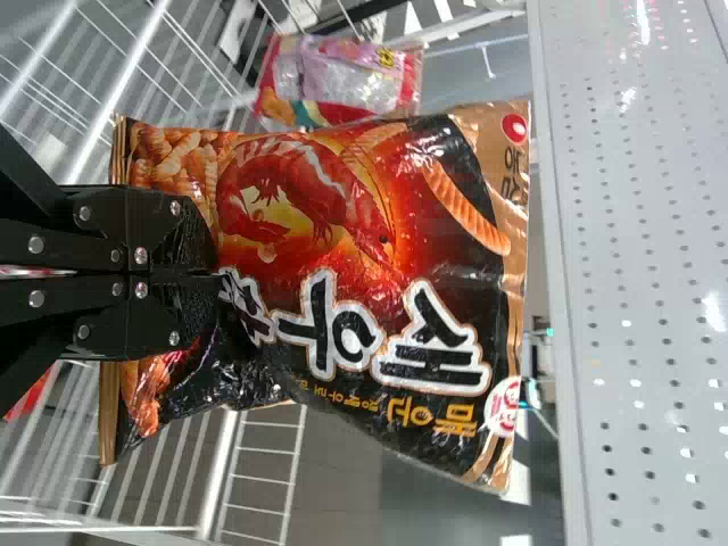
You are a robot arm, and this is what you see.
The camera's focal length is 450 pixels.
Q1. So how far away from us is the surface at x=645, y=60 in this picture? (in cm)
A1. 46.6 centimeters, roughly.

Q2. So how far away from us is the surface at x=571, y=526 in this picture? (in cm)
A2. 31.4 centimeters, roughly.

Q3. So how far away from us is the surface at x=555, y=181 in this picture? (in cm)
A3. 44.7 centimeters, roughly.

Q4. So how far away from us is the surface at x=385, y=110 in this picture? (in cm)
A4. 58.2 centimeters, roughly.

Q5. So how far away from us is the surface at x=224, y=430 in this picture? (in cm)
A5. 48.3 centimeters, roughly.

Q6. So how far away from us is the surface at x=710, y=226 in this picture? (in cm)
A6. 36.7 centimeters, roughly.

